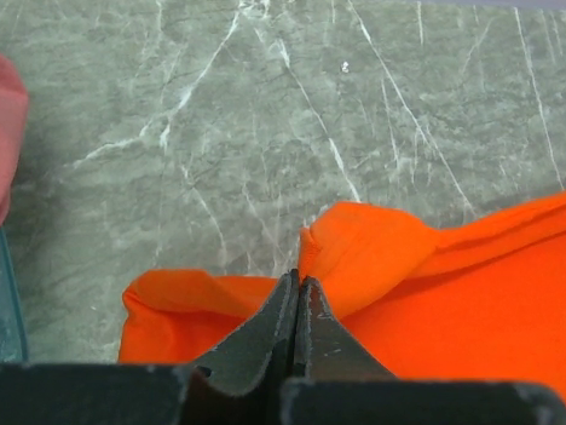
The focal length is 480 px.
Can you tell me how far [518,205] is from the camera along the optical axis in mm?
450

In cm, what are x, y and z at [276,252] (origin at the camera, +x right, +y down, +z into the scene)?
(-0.5, 3.1, 36.4)

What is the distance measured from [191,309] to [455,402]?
297 millimetres

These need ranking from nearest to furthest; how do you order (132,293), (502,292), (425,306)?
1. (132,293)
2. (425,306)
3. (502,292)

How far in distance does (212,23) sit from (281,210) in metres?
0.187

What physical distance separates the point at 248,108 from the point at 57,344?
231mm

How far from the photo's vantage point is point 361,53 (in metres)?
0.473

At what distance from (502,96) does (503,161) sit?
0.087 meters

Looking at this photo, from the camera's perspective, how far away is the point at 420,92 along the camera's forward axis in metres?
0.474

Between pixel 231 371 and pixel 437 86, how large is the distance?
1.537 feet

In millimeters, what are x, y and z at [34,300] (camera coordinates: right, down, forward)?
(-156, 56, 307)

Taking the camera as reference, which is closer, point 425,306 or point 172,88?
point 425,306

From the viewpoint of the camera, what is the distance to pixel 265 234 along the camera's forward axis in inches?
14.47

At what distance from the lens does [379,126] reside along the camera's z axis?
0.442 meters

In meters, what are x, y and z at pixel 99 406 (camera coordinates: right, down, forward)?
(-0.013, 0.013, 0.033)

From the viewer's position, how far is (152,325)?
0.311 m

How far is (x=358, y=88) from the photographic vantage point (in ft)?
1.485

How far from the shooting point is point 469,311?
38.1 centimetres

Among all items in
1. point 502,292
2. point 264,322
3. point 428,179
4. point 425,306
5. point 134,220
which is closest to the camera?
point 264,322

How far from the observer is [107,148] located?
36.1 cm

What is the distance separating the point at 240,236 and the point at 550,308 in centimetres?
28.6

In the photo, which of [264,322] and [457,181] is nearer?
[264,322]

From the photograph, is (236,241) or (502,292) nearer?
(236,241)
